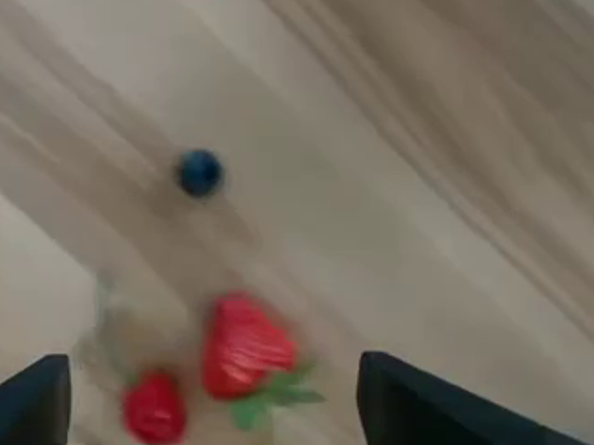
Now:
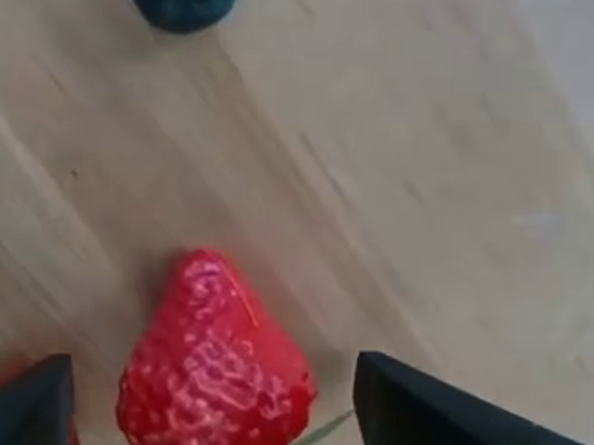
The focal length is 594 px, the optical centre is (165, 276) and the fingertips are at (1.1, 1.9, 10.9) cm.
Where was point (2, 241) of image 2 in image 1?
[132, 309]
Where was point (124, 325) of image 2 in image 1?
[199, 340]
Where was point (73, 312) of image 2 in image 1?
[173, 339]
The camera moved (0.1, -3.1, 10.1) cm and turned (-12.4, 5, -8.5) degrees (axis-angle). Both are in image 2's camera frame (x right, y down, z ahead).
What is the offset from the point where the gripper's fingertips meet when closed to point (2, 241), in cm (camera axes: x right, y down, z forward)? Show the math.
Match in image 1: (132, 309)
Lens distortion: small
Corrected for the turn = (132, 309) rotated by (12.4, -5, 8.5) degrees = (84, 170)
Shift in x = 84 - 2 = 82 px
Pixels from centre = 84 - 165 = -81 px
Depth = (focal length * move right - pixels from centre * move ahead) / shift = (594 * 0.1 - (-81) * 10.1) / 82 = (59.4 - (-818.1)) / 82 = 877.5 / 82 = 10.7 cm
Right of the camera = (x - centre x) * depth / focal length = (2 - 165) * 10.7 / 594 = -2.9 cm
Down from the camera = (y - centre y) * depth / focal length = (241 - 276) * 10.7 / 594 = -0.6 cm
From the fingertips = (right, down, depth) - fingertips = (-2.9, -0.6, 10.7) - (1.1, 1.9, 10.9) = (-4.0, -2.5, -0.2) cm
Between the fingers? no
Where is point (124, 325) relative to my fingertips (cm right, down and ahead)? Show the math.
Match in image 1: (199, 340)
Lens distortion: small
Corrected for the turn = (199, 340) rotated by (12.4, -5, 8.5) degrees = (147, 212)
Shift in y = 212 - 325 = -113 px
Pixels from centre = 212 - 276 = -64 px
Depth = (focal length * move down - pixels from centre * move ahead) / shift = (594 * (-3.1) - (-64) * 10.1) / (-113) = (-1841.4 - (-646.4)) / (-113) = -1195 / (-113) = 10.6 cm
Right of the camera = (x - centre x) * depth / focal length = (124 - 165) * 10.6 / 594 = -0.7 cm
Down from the camera = (y - centre y) * depth / focal length = (325 - 276) * 10.6 / 594 = 0.9 cm
From the fingertips = (right, down, depth) - fingertips = (-0.7, 0.9, 10.6) - (1.1, 1.9, 10.9) = (-1.8, -1.0, -0.3) cm
Between the fingers? maybe
